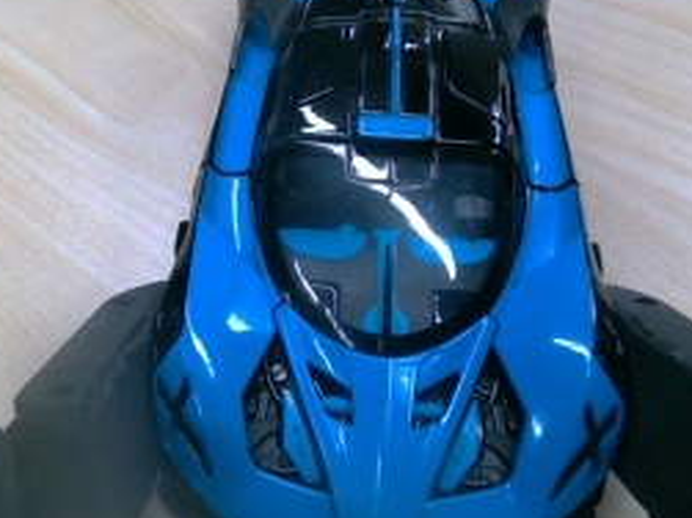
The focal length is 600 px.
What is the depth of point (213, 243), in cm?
8.1
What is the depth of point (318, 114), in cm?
8.4
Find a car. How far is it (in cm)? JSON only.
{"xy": [390, 403], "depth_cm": 7.2}
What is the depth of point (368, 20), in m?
0.088
